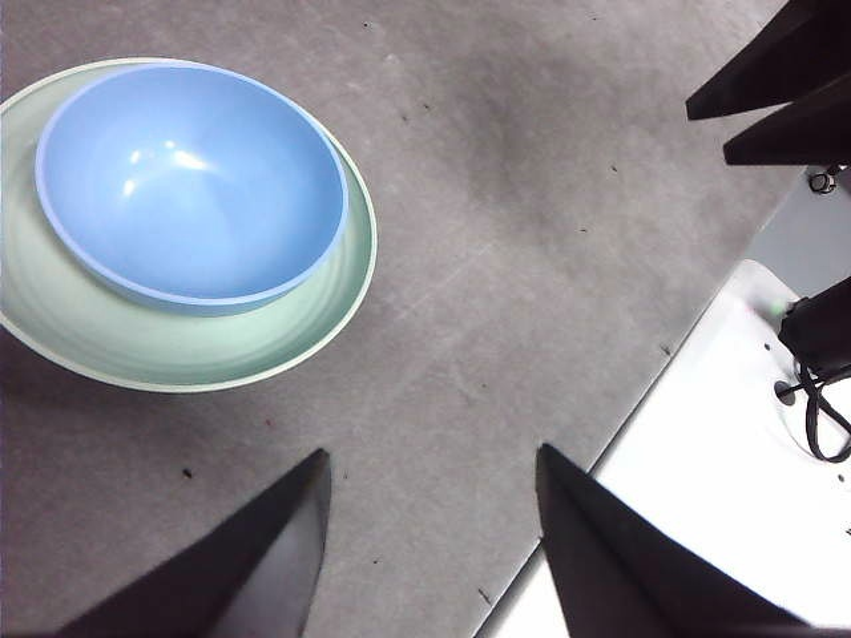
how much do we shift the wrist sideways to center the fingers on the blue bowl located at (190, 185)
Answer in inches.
Left: 5.4 in
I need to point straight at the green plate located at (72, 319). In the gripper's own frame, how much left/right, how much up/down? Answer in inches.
Left: 6.8 in; down: 1.2 in
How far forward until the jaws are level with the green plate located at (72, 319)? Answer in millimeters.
Approx. 164 mm
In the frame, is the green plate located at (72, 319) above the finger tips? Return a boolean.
True
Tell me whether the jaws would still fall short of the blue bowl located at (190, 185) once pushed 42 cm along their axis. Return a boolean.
False
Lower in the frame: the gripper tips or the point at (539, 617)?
The point at (539, 617)
